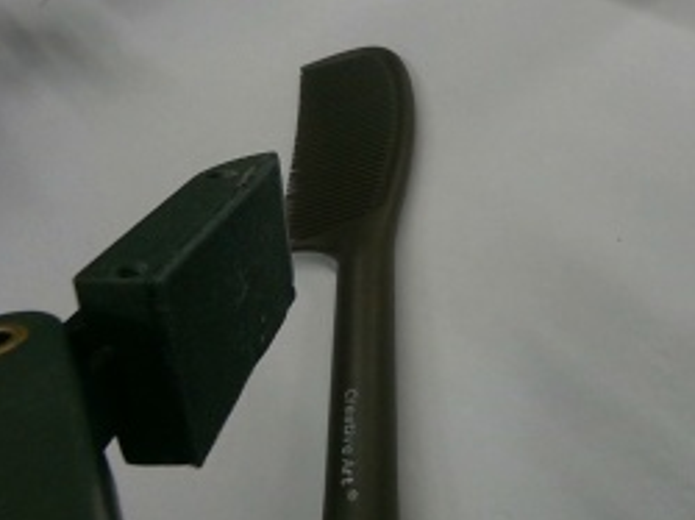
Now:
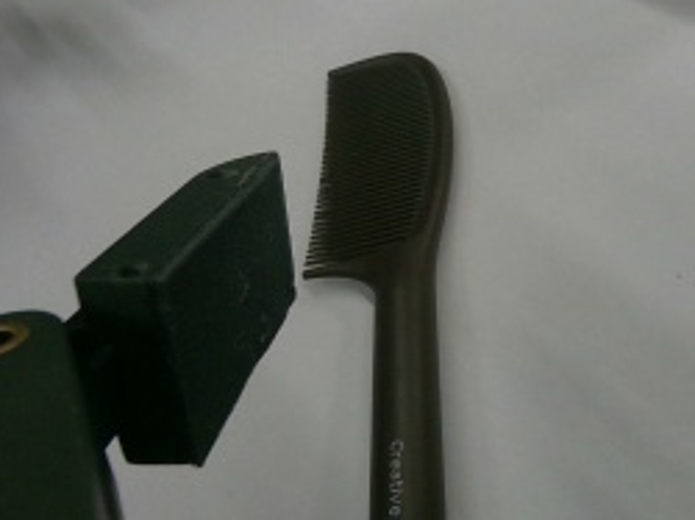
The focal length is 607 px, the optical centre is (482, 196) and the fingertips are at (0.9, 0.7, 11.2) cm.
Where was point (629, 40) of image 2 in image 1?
[582, 28]
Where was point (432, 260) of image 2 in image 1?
[391, 233]
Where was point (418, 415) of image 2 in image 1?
[372, 371]
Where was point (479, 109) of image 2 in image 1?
[441, 97]
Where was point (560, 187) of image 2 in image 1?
[515, 166]
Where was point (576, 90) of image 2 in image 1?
[532, 76]
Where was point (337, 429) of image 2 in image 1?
[302, 390]
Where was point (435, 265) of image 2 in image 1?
[394, 238]
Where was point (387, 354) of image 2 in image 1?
[345, 316]
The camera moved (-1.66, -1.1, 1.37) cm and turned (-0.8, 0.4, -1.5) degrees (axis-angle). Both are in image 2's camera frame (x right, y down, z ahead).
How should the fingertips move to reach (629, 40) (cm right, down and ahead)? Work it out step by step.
Same point in image 1: (582, 28)
Lens distortion: small
Without the rotation = (582, 28) rotated by (0.8, -0.4, 1.5) degrees = (583, 22)
Shift in x = 583 - 629 = -46 px
Pixels from centre = 583 - 482 = 101 px
Depth = (focal length × move right - pixels from centre × move ahead) / shift = (607 × (-1.66) - 101 × 1.37) / (-46) = (-1007.62 - 138.37) / (-46) = -1145.99 / (-46) = 24.9 cm
Right of the camera = (x - centre x) × depth / focal length = (629 - 482) × 24.9 / 607 = 6.0 cm
Down from the camera = (y - centre y) × depth / focal length = (40 - 196) × 24.9 / 607 = -6.4 cm
From the fingertips = (right, down, depth) - fingertips = (6.0, -6.4, 24.9) - (0.9, 0.7, 11.2) = (5.1, -7.1, 13.7) cm
If I closed now, would that point be between the fingertips? no
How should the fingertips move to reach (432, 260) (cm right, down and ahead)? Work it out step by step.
Same point in image 1: (391, 233)
Lens distortion: small
Without the rotation = (391, 233) rotated by (0.8, -0.4, 1.5) degrees = (386, 222)
Shift in x = 386 - 432 = -46 px
Pixels from centre = 386 - 482 = -96 px
Depth = (focal length × move right - pixels from centre × move ahead) / shift = (607 × (-1.66) - (-96) × 1.37) / (-46) = (-1007.62 - (-131.52)) / (-46) = -876.1 / (-46) = 19.0 cm
Right of the camera = (x - centre x) × depth / focal length = (432 - 482) × 19.0 / 607 = -1.6 cm
Down from the camera = (y - centre y) × depth / focal length = (260 - 196) × 19.0 / 607 = 2.0 cm
From the fingertips = (right, down, depth) - fingertips = (-1.6, 2.0, 19.0) - (0.9, 0.7, 11.2) = (-2.5, 1.3, 7.8) cm
If I closed now, would that point be between the fingertips? no
